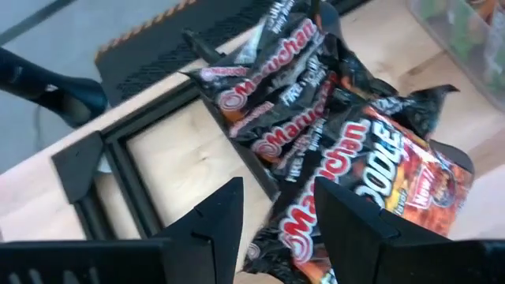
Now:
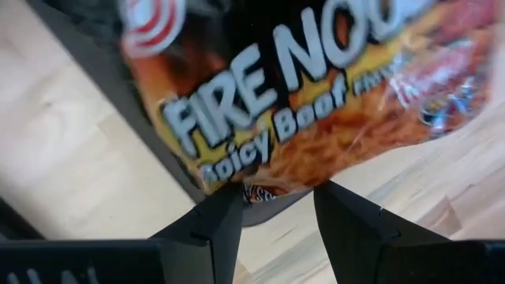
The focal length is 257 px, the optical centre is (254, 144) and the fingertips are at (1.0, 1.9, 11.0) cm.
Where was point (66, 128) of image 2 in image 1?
[209, 175]
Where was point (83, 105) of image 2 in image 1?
[223, 160]
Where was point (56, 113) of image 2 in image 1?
[206, 164]
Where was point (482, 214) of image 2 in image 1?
out of view
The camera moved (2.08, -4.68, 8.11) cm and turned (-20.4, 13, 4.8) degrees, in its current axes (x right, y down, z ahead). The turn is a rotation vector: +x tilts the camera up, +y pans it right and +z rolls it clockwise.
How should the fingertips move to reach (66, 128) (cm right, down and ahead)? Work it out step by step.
In image 1: (209, 175)
Lens distortion: small
With the camera's turn undone = (209, 175) rotated by (20.4, -13, -4.8) degrees = (142, 88)
Parallax in x = 142 − 66 = 76 px
Pixels from centre = 142 − 254 = -112 px
Depth = (focal length × move right − pixels from centre × move ahead) / parallax = (257 × 2.08 − (-112) × 8.11) / 76 = (534.56 − (-908.32)) / 76 = 1442.88 / 76 = 19.0 cm
Right of the camera ≈ -14.2 cm
Down from the camera ≈ -1.2 cm
From the fingertips = (right, down, depth) − fingertips = (-14.2, -1.2, 19.0) − (1.0, 1.9, 11.0) = (-15.2, -3.1, 8.0) cm
Between the fingers? no
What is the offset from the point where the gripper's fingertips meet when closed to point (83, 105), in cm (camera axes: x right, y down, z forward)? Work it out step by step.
In image 1: (223, 160)
Lens distortion: small
With the camera's turn undone = (223, 160) rotated by (20.4, -13, -4.8) degrees = (155, 70)
Parallax in x = 155 − 83 = 72 px
Pixels from centre = 155 − 254 = -99 px
Depth = (focal length × move right − pixels from centre × move ahead) / parallax = (257 × 2.08 − (-99) × 8.11) / 72 = (534.56 − (-802.89)) / 72 = 1337.45 / 72 = 18.6 cm
Right of the camera ≈ -12.6 cm
Down from the camera ≈ -2.9 cm
From the fingertips = (right, down, depth) − fingertips = (-12.6, -2.9, 18.6) − (1.0, 1.9, 11.0) = (-13.6, -4.8, 7.6) cm
Between the fingers? no
